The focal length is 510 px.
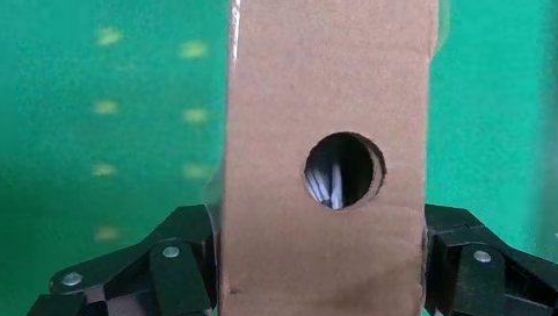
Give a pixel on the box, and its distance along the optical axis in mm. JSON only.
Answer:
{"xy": [328, 100], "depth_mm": 123}

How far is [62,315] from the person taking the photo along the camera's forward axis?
9.6 cm

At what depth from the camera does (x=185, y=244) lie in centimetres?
12.2

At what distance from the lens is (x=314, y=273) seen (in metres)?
0.12

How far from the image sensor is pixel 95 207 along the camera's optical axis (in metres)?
0.42

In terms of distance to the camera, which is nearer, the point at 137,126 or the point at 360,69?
the point at 360,69

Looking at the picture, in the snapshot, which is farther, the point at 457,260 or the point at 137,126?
the point at 137,126

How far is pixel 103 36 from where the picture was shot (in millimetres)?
430

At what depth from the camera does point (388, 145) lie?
0.12 m

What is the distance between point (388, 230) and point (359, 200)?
0.40 inches

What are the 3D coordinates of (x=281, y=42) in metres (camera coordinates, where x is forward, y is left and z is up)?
(0.123, -0.001, 0.028)

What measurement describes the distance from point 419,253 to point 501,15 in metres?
0.46

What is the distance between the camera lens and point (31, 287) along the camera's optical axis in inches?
16.23

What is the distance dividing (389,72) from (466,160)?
15.94 inches

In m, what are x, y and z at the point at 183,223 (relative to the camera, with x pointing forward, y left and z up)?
(0.133, 0.025, -0.017)

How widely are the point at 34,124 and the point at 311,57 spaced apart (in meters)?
0.36

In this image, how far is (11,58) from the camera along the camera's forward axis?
41.9 centimetres
